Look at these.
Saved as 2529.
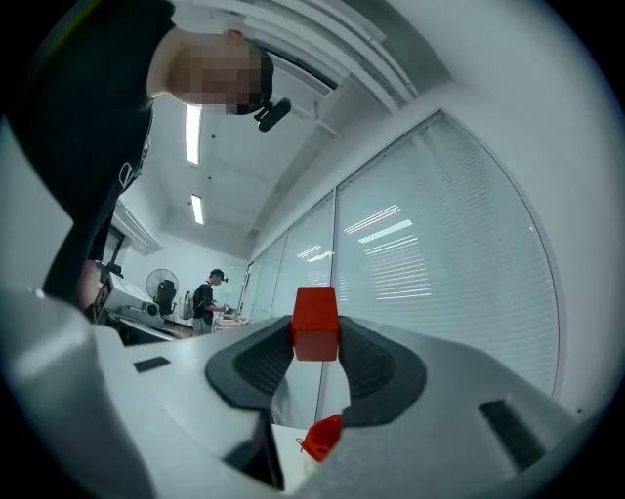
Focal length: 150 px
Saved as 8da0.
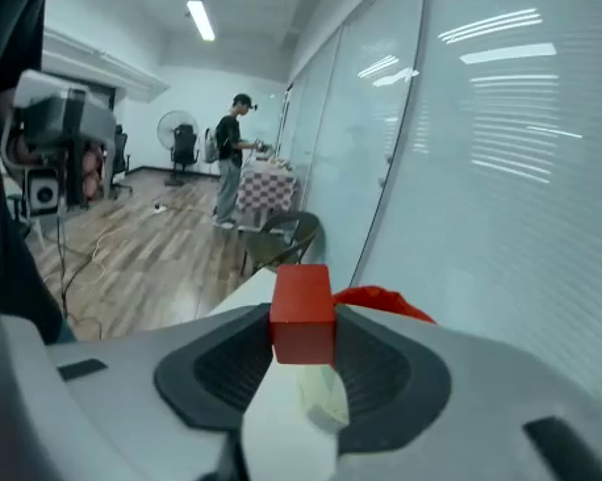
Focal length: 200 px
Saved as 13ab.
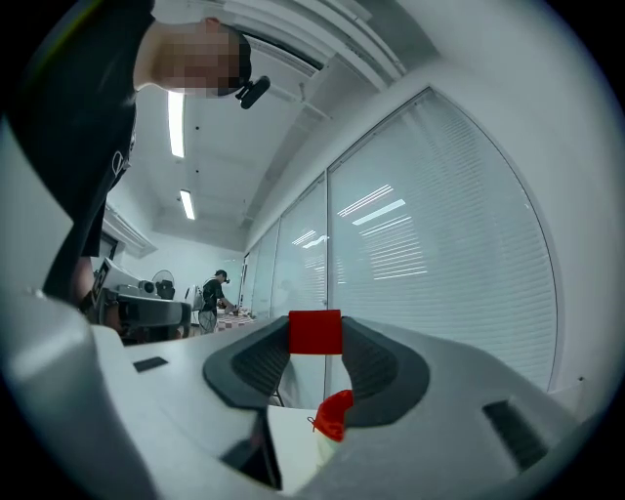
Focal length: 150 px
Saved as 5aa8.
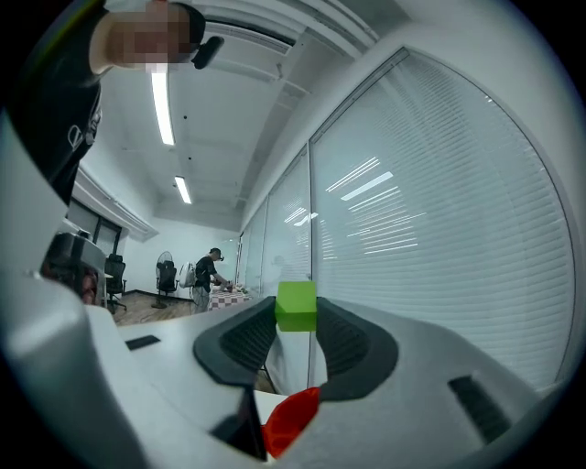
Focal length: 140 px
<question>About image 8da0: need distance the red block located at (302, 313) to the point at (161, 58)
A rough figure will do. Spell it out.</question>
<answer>Five hundred sixty-six centimetres.</answer>
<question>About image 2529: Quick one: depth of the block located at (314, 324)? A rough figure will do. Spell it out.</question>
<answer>Nine centimetres.</answer>
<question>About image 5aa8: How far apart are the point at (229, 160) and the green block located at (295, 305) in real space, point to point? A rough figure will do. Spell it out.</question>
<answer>Three hundred forty-six centimetres.</answer>
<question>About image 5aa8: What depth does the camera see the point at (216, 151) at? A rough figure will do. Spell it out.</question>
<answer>Two hundred forty-nine centimetres.</answer>
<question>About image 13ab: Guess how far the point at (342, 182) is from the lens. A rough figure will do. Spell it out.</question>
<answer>One hundred thirteen centimetres.</answer>
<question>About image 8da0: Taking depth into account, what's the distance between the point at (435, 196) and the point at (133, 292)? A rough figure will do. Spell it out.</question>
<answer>One hundred ninety-three centimetres.</answer>
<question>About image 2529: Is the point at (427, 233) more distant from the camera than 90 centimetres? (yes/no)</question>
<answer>No.</answer>
